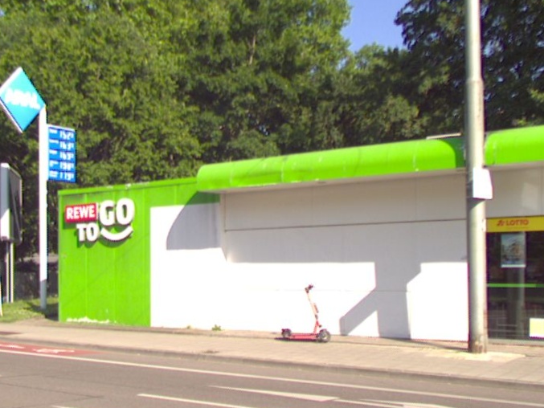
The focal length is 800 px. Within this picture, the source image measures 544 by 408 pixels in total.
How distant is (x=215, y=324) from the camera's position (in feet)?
63.9

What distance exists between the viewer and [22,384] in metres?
10.5

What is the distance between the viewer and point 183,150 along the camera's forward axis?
33.5 metres

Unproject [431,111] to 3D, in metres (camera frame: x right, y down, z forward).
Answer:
(8.34, -4.73, 44.90)

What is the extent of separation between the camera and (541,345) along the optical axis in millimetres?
15666

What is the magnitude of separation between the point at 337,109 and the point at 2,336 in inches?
1471

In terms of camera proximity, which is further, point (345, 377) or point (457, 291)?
point (457, 291)

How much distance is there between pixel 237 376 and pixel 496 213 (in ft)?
21.2

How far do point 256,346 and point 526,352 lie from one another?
515 cm

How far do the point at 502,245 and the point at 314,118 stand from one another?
114 feet

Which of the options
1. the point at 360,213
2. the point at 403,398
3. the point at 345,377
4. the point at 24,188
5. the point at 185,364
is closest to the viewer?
the point at 403,398

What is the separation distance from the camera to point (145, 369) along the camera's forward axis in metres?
13.6

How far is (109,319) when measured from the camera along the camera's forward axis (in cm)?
2152

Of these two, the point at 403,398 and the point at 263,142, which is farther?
the point at 263,142

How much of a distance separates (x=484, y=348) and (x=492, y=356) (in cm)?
35

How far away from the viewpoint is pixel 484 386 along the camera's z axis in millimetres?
12391

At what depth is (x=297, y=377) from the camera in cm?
1305

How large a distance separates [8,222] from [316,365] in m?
18.7

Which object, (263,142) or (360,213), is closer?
(360,213)

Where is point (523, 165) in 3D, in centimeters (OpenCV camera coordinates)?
(469, -66, 1606)

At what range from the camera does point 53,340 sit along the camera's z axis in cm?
1836

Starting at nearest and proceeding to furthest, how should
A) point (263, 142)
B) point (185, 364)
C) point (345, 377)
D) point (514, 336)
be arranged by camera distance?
point (345, 377) < point (185, 364) < point (514, 336) < point (263, 142)

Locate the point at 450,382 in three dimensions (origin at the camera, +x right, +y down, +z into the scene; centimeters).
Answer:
(278, 276, 1302)
